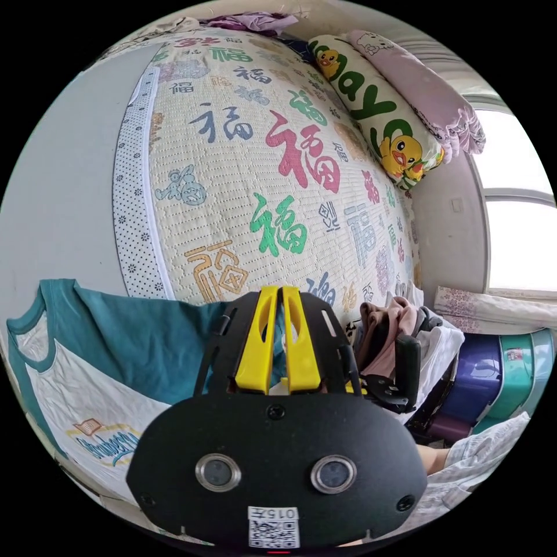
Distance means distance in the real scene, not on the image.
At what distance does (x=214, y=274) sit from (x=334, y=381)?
0.196m

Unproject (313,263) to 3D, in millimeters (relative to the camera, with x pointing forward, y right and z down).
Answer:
(305, 63, -40)

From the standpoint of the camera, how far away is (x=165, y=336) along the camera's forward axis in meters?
0.171

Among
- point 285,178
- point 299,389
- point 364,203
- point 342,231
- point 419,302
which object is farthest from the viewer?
point 419,302

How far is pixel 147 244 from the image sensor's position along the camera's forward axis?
0.158m

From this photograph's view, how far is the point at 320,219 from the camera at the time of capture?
314 millimetres

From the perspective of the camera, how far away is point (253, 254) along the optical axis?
0.785 feet

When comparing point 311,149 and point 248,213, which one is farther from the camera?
point 311,149

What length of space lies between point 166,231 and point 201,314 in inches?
4.68

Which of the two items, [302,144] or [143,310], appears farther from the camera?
[302,144]

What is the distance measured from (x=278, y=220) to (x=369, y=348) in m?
0.323

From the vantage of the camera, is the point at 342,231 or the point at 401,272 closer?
the point at 342,231

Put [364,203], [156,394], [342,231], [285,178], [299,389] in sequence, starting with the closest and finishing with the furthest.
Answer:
[299,389]
[156,394]
[285,178]
[342,231]
[364,203]

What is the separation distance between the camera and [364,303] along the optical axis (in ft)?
1.146

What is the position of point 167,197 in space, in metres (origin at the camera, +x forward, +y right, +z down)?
(0.168, -0.151, -0.116)

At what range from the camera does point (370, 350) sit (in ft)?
1.025

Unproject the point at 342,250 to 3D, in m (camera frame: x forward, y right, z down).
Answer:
(0.355, 0.144, -0.078)

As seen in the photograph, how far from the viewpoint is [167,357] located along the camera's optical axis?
170mm

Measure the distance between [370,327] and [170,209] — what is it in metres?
0.411

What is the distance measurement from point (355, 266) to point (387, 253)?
259mm

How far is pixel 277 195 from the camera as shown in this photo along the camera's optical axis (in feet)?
0.845

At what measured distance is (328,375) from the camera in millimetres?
63

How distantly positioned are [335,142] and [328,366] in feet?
1.860
